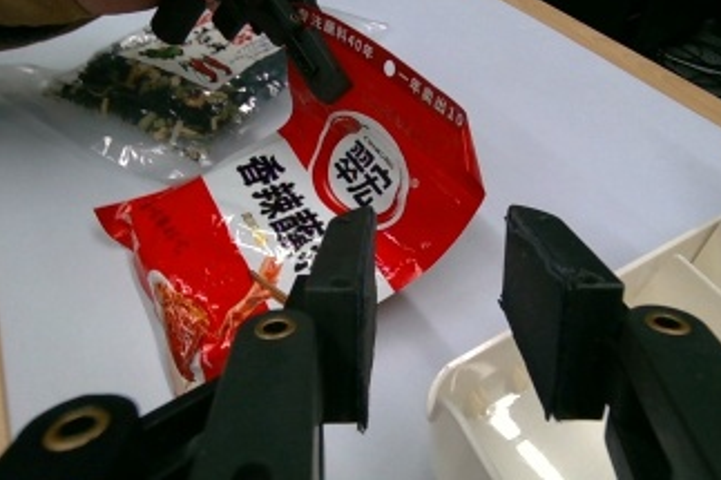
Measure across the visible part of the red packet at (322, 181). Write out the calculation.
Actual size ~ 18.2 cm
Endpoints: (163, 335), (426, 81)
Size in pixels = sqrt((426 - 163)**2 + (335 - 81)**2) = 366 px
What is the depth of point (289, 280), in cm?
26.8
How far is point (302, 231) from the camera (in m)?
0.29
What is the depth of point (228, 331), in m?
0.24
